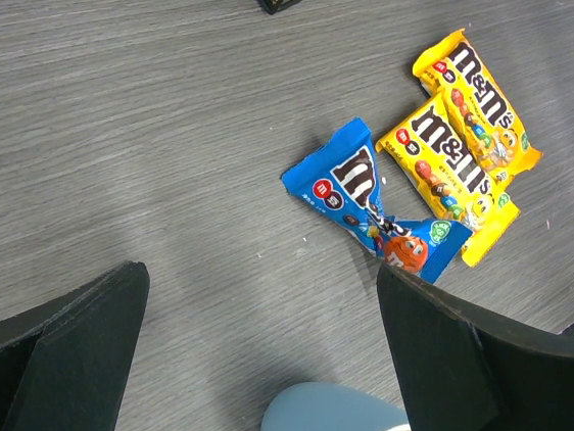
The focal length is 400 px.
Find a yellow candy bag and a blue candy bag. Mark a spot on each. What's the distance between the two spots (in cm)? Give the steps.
Yellow candy bag: at (449, 69), depth ≈ 30.9 cm
Blue candy bag: at (336, 180), depth ≈ 25.3 cm
Difference in the image plane ≈ 13.4 cm
Depth difference = 30.9 − 25.3 = 5.6 cm
Distance = √(difference in the image plane² + depth difference²) = √(13.4² + 5.6²) = 14.5 cm
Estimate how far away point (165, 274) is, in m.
0.238
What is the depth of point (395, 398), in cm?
29.2
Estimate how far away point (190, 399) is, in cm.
23.8
